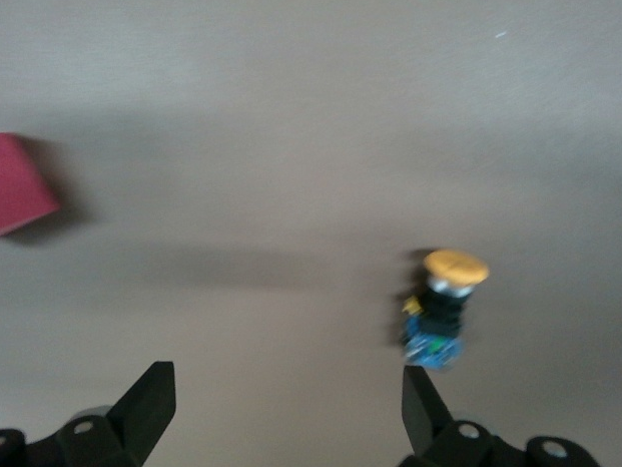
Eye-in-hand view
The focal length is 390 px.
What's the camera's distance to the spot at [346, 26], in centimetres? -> roughly 23.6 centimetres
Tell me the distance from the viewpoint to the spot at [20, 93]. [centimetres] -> roughly 25.9 centimetres
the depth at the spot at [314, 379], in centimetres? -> roughly 31.5 centimetres
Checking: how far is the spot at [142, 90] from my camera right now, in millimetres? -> roughly 254 millimetres
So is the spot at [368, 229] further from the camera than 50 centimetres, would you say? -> no
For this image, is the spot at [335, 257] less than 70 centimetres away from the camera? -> yes
